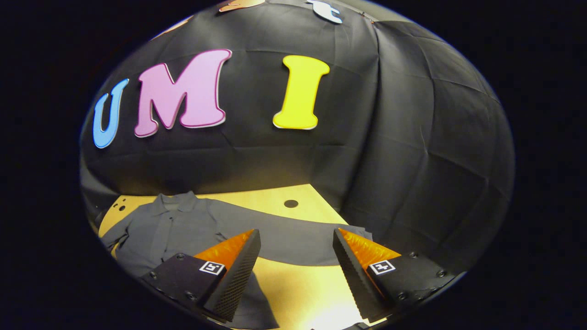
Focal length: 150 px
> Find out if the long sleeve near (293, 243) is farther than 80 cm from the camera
Nope.
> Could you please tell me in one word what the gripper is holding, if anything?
Nothing
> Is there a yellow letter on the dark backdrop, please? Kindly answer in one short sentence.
Yes, there is a yellow letter I on the backdrop.
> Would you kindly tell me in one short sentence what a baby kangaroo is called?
A baby kangaroo is called a joey.
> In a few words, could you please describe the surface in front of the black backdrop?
A yellowish wooden tabletop
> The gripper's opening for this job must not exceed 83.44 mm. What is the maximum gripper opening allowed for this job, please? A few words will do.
83.44 mm
